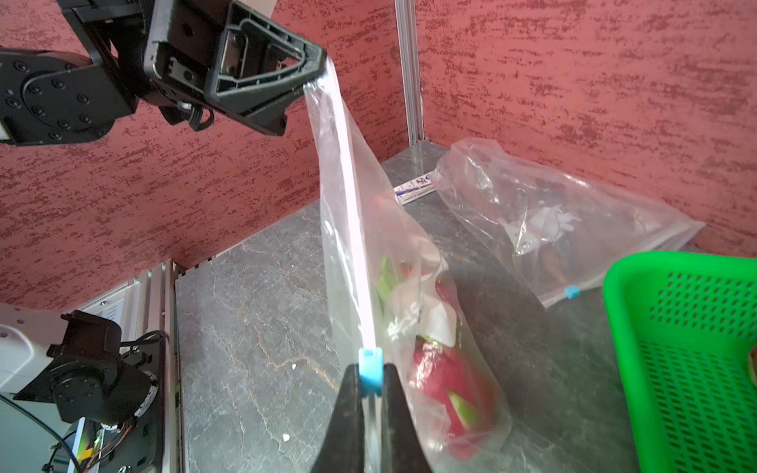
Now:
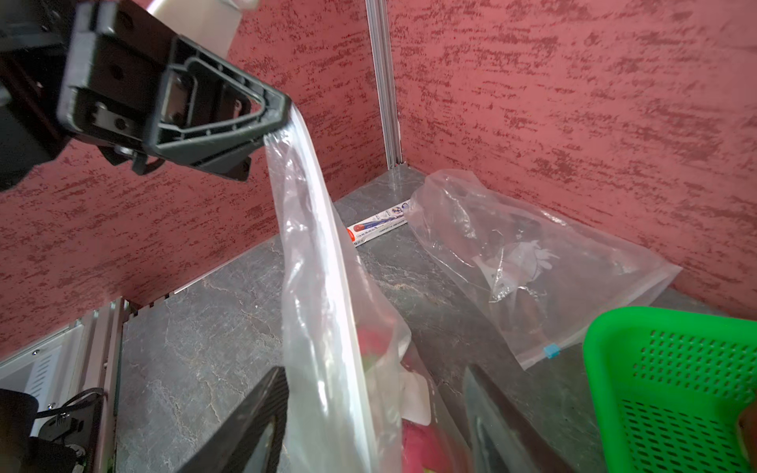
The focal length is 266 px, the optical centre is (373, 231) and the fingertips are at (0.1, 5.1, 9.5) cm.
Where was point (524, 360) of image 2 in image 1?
[546, 299]
